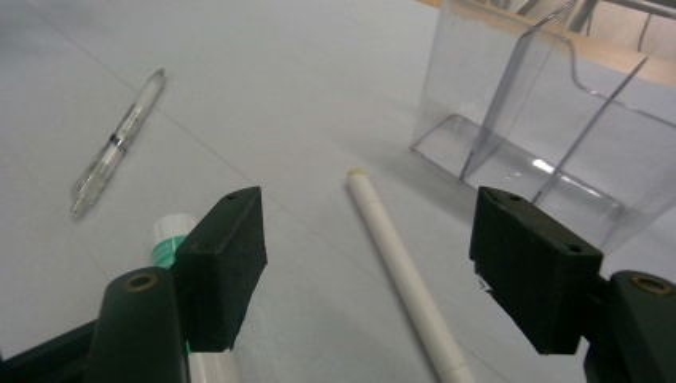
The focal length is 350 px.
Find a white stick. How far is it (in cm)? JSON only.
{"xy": [444, 353], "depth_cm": 14.6}
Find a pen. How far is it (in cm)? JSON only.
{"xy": [88, 187], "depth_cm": 21.8}
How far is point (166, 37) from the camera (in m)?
0.342
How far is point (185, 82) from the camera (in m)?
0.293
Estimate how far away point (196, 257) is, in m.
0.068
